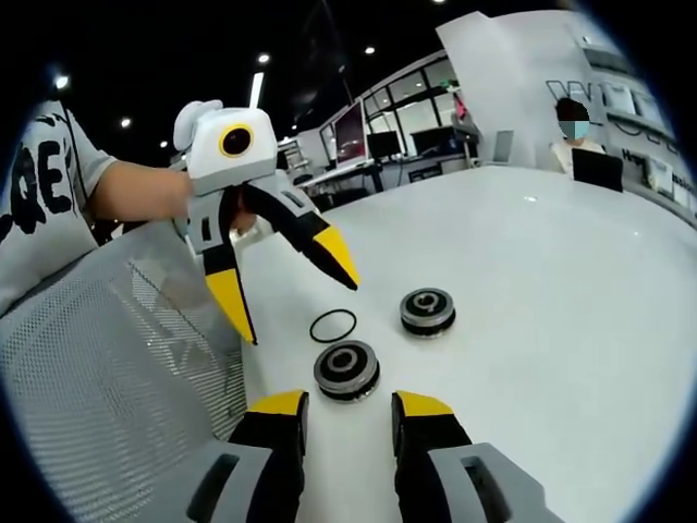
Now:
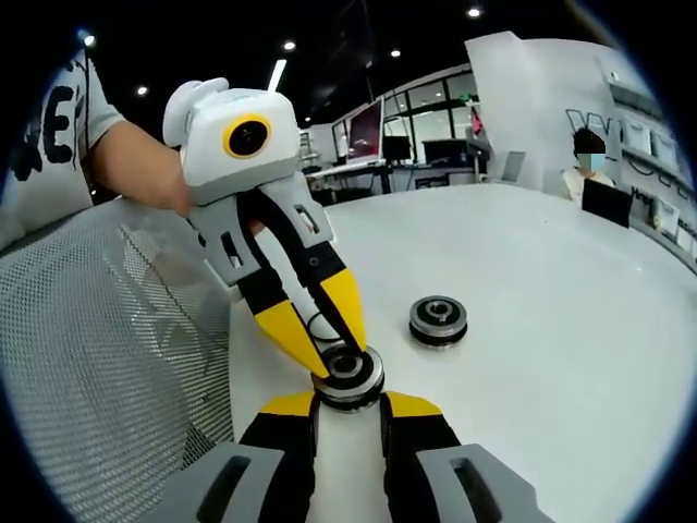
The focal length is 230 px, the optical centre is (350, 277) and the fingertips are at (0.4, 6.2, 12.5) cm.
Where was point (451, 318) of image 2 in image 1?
[438, 308]
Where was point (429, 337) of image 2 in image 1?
[419, 327]
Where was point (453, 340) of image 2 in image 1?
[444, 328]
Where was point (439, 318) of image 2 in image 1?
[427, 309]
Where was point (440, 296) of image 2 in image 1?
[427, 288]
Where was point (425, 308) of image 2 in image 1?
[413, 302]
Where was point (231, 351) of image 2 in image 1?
[244, 363]
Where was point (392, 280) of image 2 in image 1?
[387, 276]
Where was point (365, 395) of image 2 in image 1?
[362, 386]
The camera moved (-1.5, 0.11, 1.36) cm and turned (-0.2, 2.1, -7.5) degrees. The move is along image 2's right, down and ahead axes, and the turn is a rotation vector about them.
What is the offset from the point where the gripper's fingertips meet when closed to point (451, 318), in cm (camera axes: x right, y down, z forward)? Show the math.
In image 1: (438, 308)
Lens distortion: too large to triangulate
Depth by eye ≈ 14.5 cm
Right of the camera ≈ 6.9 cm
Down from the camera ≈ 2.8 cm
From the fingertips = (right, down, depth) − fingertips = (6.9, 2.8, 14.5) − (0.4, 6.2, 12.5) = (6.5, -3.4, 2.0) cm
Would the fingertips close on that exact spot? no
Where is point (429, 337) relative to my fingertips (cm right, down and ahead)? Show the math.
In image 1: (419, 327)
Lens distortion: too large to triangulate
Depth by eye ≈ 14.1 cm
Right of the camera ≈ 5.2 cm
Down from the camera ≈ 3.9 cm
From the fingertips = (right, down, depth) − fingertips = (5.2, 3.9, 14.1) − (0.4, 6.2, 12.5) = (4.8, -2.3, 1.6) cm
Would the fingertips close on that exact spot? no
